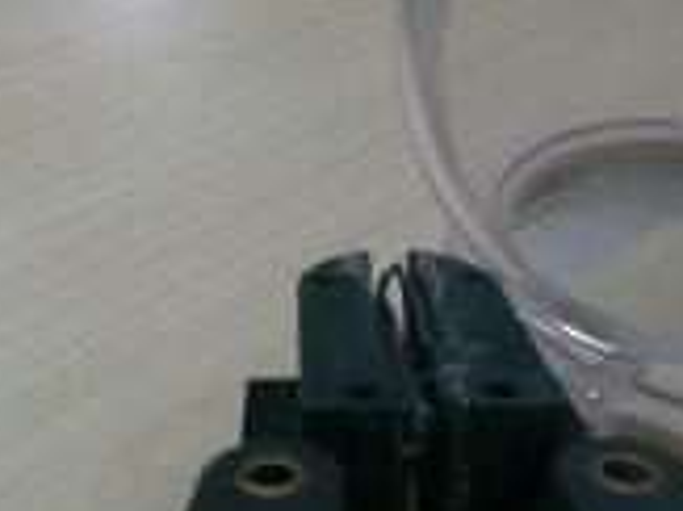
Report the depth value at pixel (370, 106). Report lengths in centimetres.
34.3
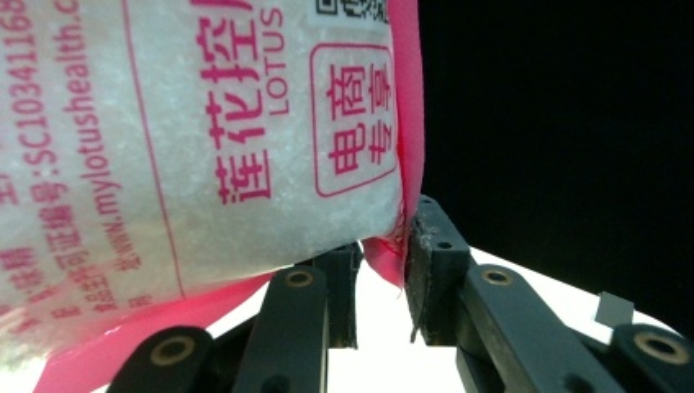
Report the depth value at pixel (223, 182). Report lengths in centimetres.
6.8
